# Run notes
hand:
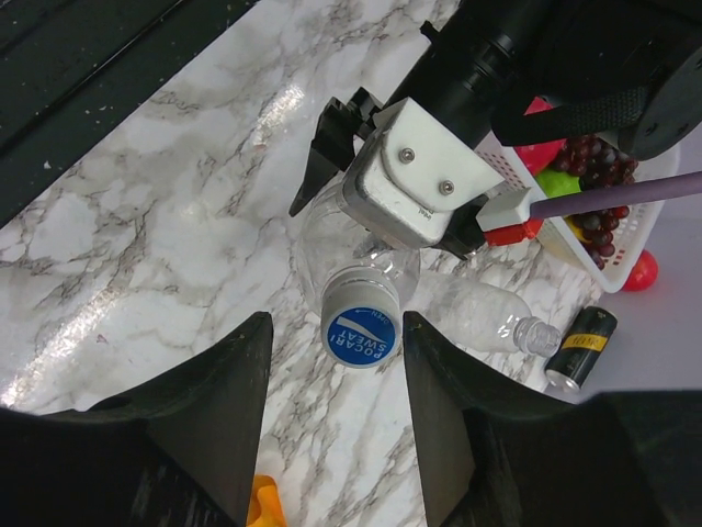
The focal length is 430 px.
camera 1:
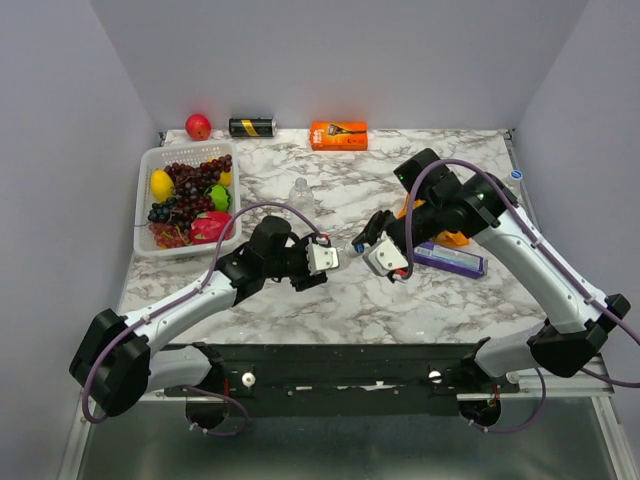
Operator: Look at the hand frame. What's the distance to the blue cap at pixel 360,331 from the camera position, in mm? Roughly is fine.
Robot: 153 millimetres
